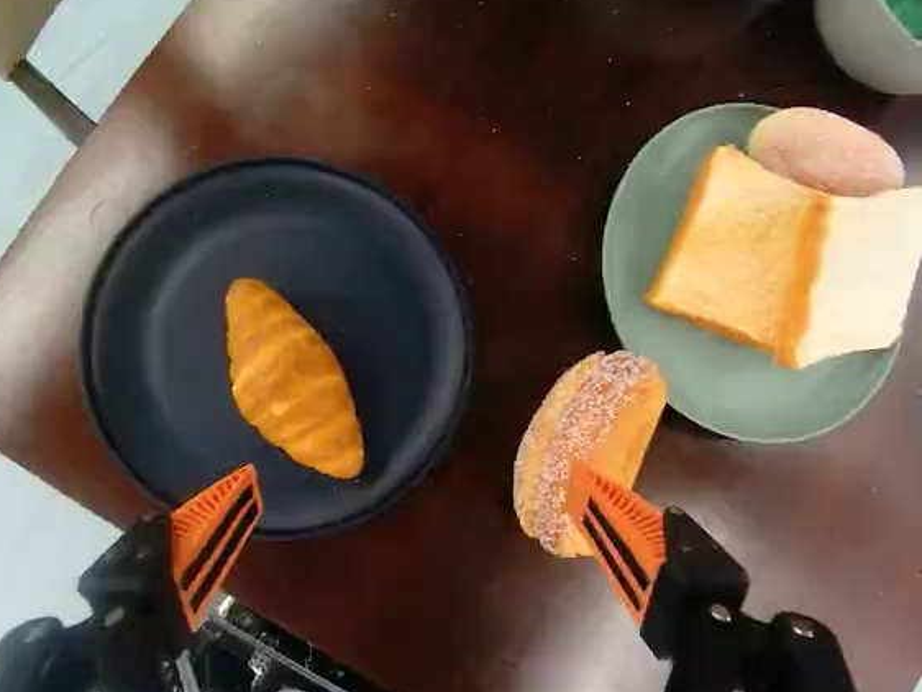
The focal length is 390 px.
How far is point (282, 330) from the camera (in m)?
0.241
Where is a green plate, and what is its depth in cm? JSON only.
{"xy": [727, 386], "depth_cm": 29.4}
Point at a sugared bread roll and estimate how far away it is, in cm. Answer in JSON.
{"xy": [599, 414], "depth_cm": 23.3}
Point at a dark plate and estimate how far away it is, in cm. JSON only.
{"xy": [307, 227], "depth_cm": 27.8}
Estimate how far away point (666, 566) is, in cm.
11.3
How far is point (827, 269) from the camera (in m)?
0.239
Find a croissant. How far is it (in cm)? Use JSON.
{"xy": [286, 373], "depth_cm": 23.3}
